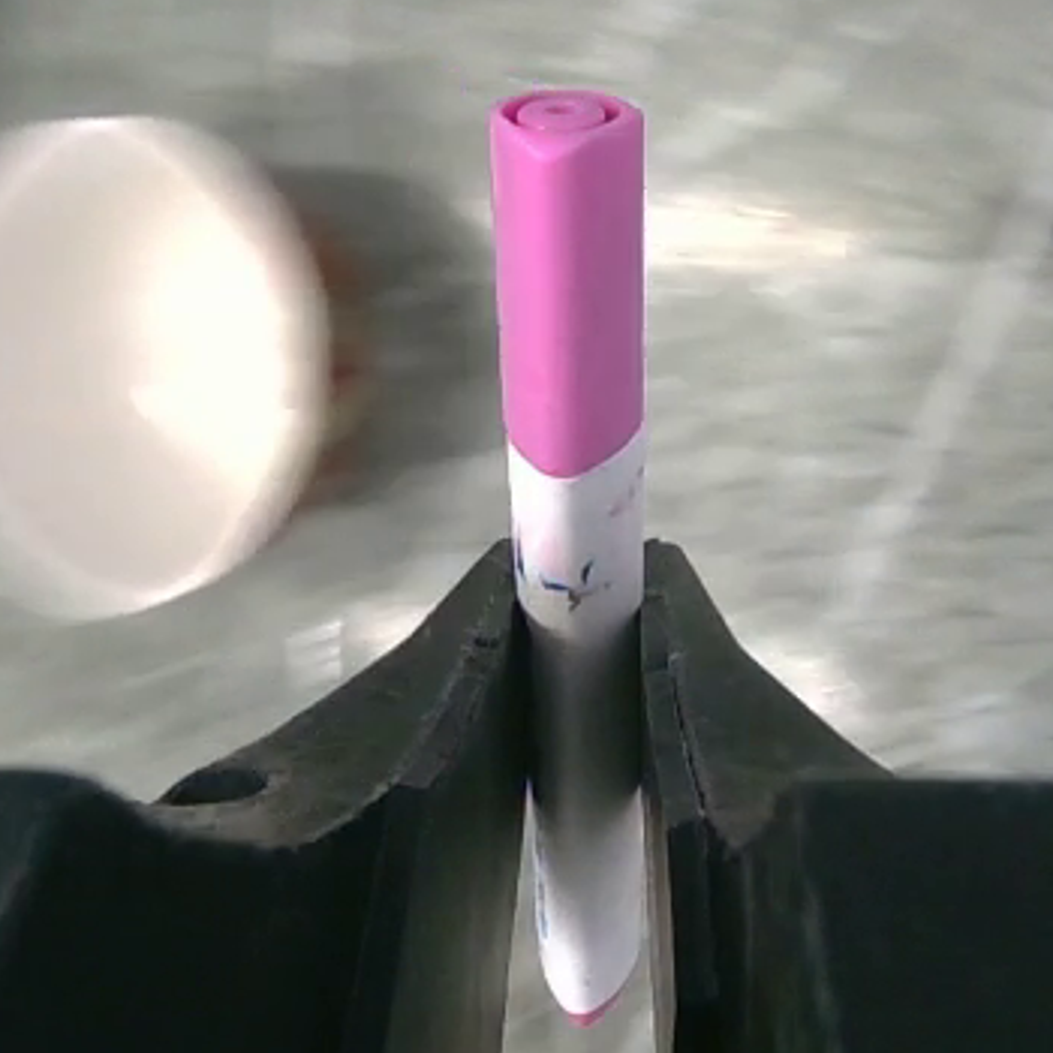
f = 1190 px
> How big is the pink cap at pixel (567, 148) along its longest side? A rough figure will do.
around 35 mm
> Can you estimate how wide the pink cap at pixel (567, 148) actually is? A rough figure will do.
13 mm, roughly.
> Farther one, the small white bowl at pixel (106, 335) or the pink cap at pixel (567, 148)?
It would be the small white bowl.
